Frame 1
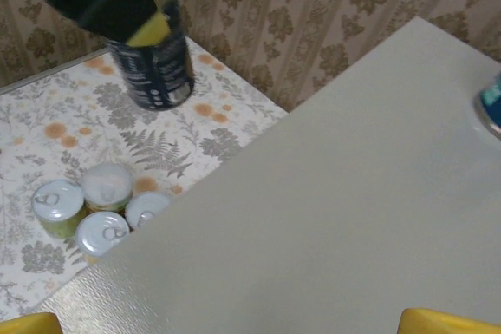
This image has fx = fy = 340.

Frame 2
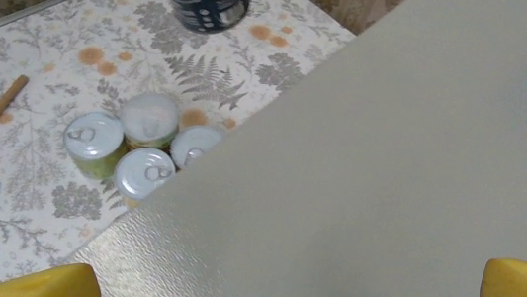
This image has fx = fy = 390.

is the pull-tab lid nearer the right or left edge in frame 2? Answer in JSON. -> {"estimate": "left"}
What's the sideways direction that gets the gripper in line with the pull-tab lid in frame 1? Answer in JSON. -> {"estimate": "left"}
